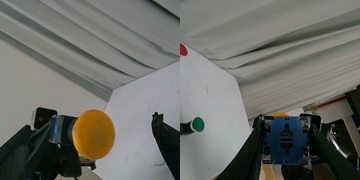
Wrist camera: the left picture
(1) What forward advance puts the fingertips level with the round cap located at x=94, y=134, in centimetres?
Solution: 0.8 cm
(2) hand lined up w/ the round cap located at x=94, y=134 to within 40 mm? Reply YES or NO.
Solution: YES
